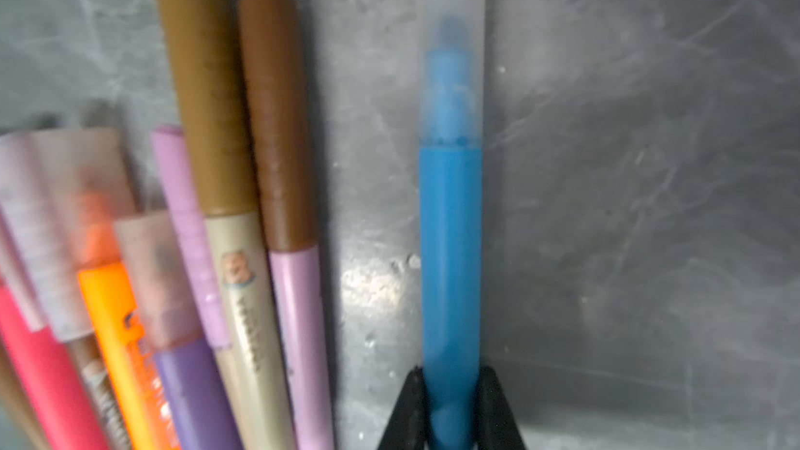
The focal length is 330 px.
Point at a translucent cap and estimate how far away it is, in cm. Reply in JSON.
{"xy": [167, 311], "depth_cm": 9.2}
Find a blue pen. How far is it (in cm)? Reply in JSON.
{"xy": [450, 442], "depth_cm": 8.4}
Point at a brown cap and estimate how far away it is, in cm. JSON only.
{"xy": [196, 11], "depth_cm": 7.1}
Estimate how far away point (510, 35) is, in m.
0.08
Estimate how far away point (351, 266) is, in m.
0.10
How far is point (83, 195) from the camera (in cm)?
8.9
